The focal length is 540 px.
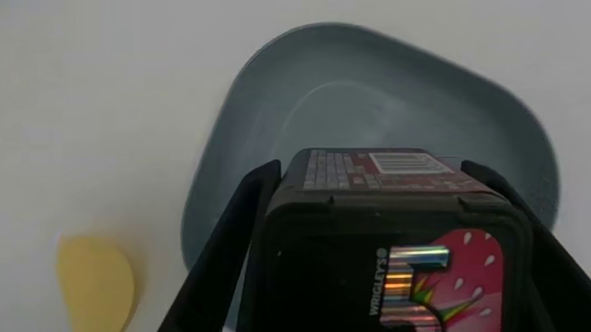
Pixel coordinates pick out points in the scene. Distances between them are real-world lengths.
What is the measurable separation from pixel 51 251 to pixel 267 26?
6.12 inches

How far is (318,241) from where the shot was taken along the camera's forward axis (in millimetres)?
87

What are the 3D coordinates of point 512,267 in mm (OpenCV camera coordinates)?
(36, 17, 87)

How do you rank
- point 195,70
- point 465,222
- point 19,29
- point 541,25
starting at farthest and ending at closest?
point 19,29
point 195,70
point 541,25
point 465,222

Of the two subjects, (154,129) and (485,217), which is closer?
(485,217)

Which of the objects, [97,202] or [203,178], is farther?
[97,202]

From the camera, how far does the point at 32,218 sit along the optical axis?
0.902 feet

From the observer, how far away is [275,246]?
0.288ft

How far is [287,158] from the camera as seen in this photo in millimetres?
230

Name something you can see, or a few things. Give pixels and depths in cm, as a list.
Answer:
- grey-blue dish [378, 83]: 21.8 cm

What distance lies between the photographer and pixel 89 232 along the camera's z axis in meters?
0.266

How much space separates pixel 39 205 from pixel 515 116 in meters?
0.227

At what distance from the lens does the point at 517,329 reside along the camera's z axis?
0.088 m

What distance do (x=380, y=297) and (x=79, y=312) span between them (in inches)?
8.46

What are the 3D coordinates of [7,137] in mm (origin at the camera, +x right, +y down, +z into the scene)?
(-144, -14, 278)

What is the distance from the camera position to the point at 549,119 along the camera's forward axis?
0.678 ft

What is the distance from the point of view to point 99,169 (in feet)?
0.864

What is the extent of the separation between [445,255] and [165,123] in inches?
7.46
